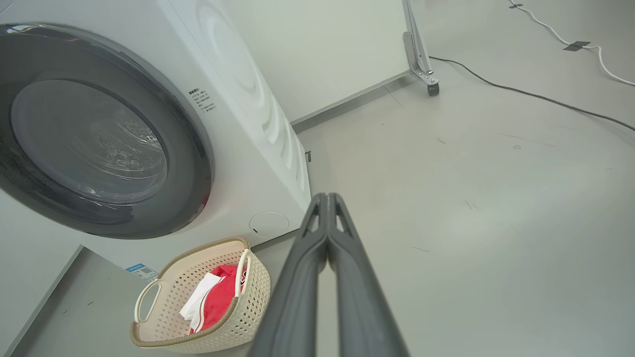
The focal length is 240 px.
(1) Looking at this photo, what's the depth of the spot at pixel (x=389, y=140)?
Solution: 90.8 cm
(2) Checking: how far is the spot at pixel (x=542, y=70) from my camera right now?
Solution: 79.8 cm
(3) The spot at pixel (x=122, y=221) and the spot at pixel (x=564, y=173): which of them is farther from the lens?
Solution: The spot at pixel (x=122, y=221)
(4) If I'm looking through this camera, how far away is the spot at pixel (x=404, y=270)?
Solution: 54.4 cm
(5) Looking at this photo, what's the depth of the spot at pixel (x=417, y=90)?
Solution: 106.7 cm
(6) For this image, determine the depth of the spot at pixel (x=537, y=119).
Solution: 66.2 cm
(7) Estimate, in the real 3D scene, the distance from the spot at pixel (x=542, y=70) to the spot at pixel (x=122, y=221).
Solution: 139.3 cm
